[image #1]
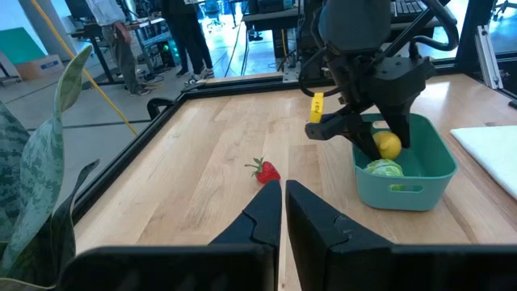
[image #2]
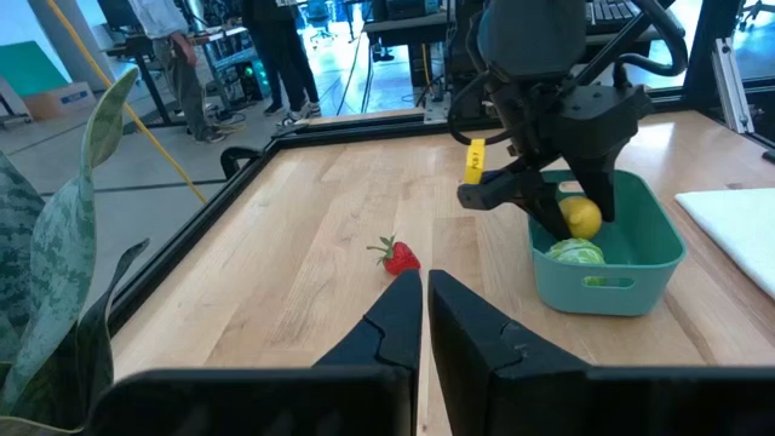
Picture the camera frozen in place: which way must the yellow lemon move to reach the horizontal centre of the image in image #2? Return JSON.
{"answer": "left"}
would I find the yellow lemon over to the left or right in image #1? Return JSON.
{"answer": "right"}
